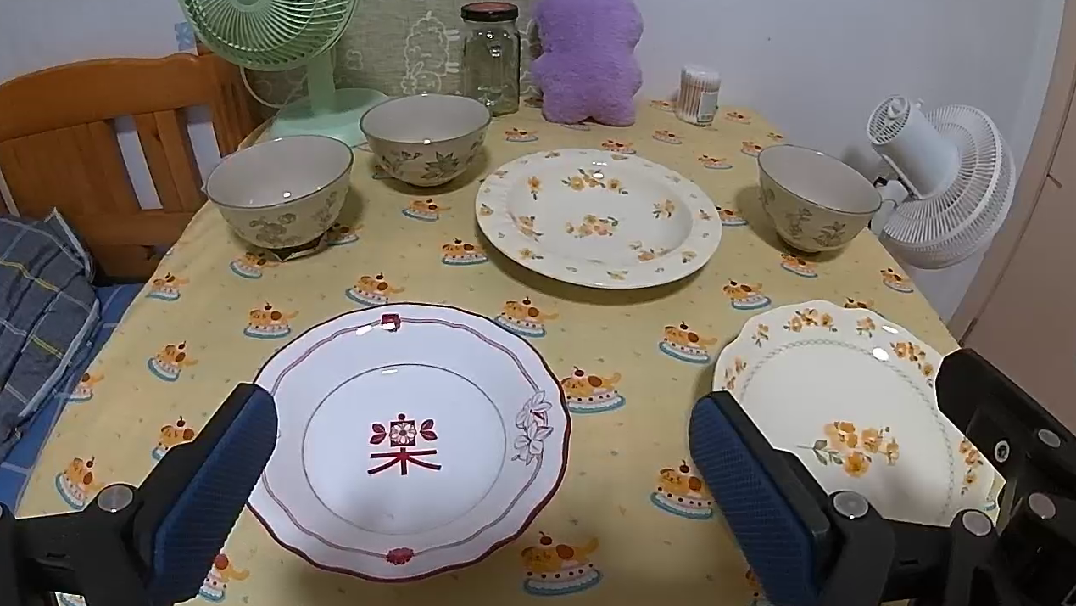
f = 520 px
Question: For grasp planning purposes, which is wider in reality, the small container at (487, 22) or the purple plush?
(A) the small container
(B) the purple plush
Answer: (B)

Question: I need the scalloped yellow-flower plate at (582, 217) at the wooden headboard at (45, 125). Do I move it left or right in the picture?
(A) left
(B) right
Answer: (A)

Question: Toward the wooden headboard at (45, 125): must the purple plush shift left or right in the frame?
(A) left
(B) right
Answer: (A)

